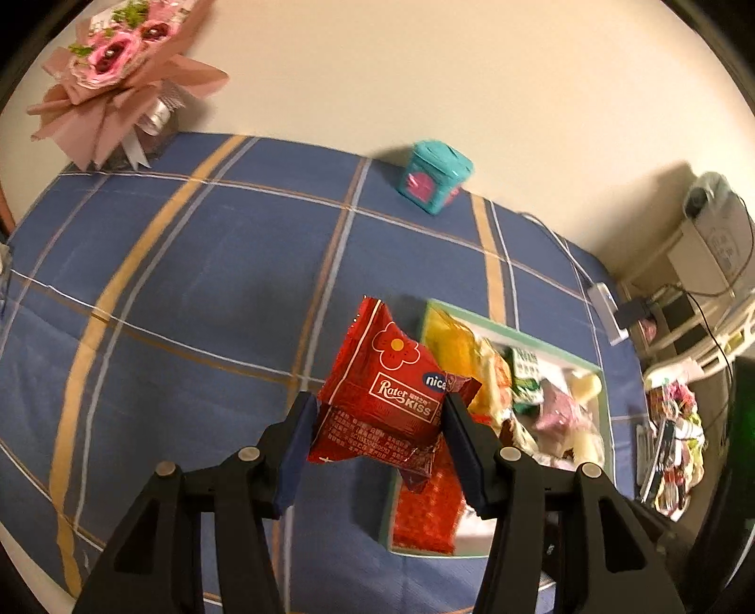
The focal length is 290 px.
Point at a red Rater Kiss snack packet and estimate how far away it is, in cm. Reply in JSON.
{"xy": [385, 395], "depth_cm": 10.5}
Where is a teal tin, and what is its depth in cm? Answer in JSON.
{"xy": [434, 177], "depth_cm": 35.3}
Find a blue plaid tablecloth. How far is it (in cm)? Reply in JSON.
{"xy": [189, 293], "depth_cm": 24.4}
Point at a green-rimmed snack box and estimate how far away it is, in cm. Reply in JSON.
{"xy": [512, 333], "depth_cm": 30.4}
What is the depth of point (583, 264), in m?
0.500
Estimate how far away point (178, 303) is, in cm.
23.6
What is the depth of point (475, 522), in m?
0.214
